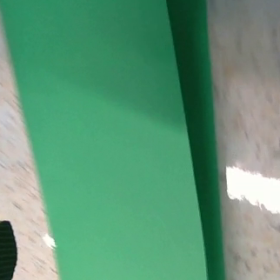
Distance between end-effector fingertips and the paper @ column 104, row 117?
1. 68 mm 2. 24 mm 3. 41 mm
1

